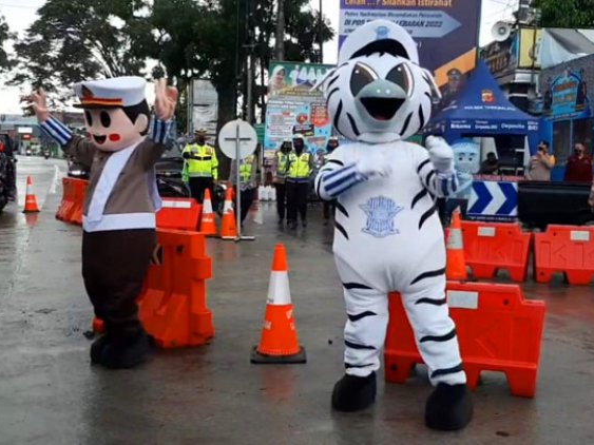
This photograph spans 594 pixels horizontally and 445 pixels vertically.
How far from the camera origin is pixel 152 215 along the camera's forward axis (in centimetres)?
555

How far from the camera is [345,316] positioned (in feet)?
23.3

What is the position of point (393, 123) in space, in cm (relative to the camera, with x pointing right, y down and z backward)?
(52, -54, -446)

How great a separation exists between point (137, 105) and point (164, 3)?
80.7ft

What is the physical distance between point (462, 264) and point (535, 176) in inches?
246

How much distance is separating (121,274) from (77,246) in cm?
653

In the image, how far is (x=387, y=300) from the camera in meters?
4.64

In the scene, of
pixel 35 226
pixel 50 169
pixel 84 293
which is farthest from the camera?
pixel 50 169

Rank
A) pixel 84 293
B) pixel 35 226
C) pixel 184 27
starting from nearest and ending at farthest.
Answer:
pixel 84 293
pixel 35 226
pixel 184 27

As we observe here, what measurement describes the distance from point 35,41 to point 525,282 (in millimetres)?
35020

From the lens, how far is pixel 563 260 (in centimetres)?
924

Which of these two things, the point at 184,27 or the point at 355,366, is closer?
the point at 355,366

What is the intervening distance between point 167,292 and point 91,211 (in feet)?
3.33

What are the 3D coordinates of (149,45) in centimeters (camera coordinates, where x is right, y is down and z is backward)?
(-556, -666, -3074)

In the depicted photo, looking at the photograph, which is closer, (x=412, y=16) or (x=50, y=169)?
(x=412, y=16)

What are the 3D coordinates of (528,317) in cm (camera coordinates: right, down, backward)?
(136, 56, -482)

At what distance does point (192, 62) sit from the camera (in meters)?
29.6

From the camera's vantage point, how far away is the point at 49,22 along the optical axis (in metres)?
37.7

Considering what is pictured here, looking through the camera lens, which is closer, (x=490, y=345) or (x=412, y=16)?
(x=490, y=345)

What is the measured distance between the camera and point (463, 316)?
4962 mm

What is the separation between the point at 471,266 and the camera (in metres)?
9.56

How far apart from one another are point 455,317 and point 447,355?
588 mm

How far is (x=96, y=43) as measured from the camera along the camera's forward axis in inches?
1439
